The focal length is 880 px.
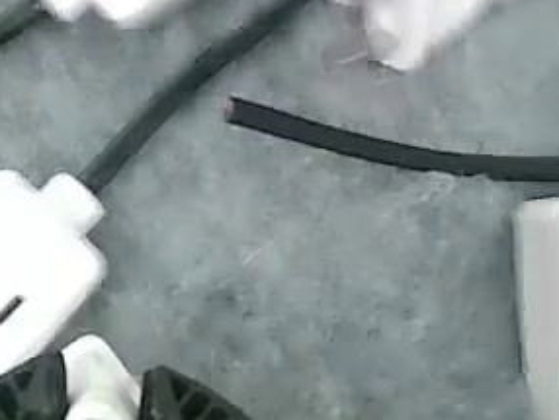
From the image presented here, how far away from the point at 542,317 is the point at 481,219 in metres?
0.024

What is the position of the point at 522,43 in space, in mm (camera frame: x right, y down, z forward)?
(51, -35, 198)

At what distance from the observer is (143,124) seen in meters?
0.175

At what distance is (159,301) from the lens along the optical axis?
17.4 cm

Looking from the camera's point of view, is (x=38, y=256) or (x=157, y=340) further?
(x=157, y=340)

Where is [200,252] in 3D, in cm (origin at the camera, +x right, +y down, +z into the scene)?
(-1.6, 0.9, 17.7)

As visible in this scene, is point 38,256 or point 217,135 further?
point 217,135

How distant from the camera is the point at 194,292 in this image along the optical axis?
0.577 ft

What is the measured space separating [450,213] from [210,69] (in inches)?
2.31

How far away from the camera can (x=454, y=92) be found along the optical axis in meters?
0.193

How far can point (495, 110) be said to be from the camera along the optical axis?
19.5 cm

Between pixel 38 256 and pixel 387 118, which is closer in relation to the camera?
pixel 38 256

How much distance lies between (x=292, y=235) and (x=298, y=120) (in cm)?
2.4

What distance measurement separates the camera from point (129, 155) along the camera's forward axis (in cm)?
17.5

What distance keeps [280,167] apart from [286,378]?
1.70 inches

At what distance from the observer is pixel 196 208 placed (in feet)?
0.582

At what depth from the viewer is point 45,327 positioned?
0.490 feet

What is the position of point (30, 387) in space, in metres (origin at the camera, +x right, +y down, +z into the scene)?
(-0.035, 0.025, 0.119)

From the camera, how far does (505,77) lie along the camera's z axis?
0.196 metres

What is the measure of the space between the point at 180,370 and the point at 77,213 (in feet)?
0.131

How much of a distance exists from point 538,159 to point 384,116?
0.113 feet
